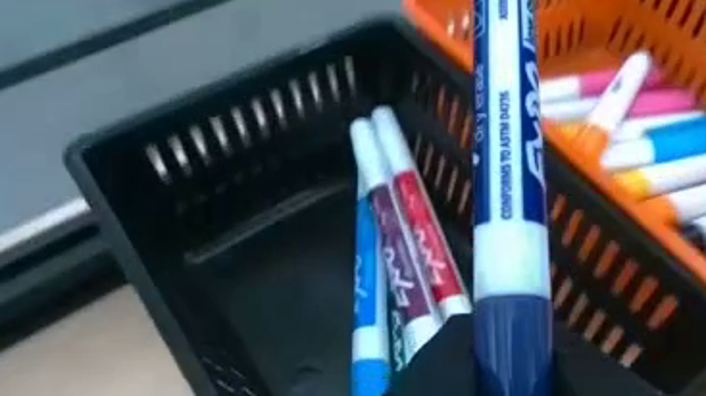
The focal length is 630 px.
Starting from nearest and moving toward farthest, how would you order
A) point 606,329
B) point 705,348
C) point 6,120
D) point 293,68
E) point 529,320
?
point 529,320 → point 705,348 → point 606,329 → point 293,68 → point 6,120

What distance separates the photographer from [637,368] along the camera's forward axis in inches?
6.36

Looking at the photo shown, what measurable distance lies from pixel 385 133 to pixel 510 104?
13.1cm

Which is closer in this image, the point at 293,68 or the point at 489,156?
the point at 489,156

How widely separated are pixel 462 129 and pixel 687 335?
0.092 m

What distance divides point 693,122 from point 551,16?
0.072 metres

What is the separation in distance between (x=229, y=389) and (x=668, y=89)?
205 millimetres

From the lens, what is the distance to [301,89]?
21.3cm

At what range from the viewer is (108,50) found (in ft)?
5.518

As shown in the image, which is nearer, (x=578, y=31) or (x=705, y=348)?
(x=705, y=348)

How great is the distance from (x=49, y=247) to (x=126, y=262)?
0.065 meters

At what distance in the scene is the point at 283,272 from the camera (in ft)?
0.705

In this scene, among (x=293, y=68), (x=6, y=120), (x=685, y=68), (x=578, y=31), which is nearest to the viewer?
(x=293, y=68)

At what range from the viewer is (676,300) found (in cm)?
14.4

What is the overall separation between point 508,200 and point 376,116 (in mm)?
146

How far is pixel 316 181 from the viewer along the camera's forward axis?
0.233m

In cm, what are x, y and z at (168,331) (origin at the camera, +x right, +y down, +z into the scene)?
(-4.0, 3.0, 14.3)

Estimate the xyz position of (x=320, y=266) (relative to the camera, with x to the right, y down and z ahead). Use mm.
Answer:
(-10, 23, 215)

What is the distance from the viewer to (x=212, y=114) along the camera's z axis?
0.201 metres

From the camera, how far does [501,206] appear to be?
8.4 centimetres

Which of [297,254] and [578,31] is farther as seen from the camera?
[578,31]

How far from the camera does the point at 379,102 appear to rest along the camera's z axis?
0.754ft

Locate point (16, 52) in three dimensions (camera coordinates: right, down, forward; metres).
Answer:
(-0.814, -0.353, 1.693)
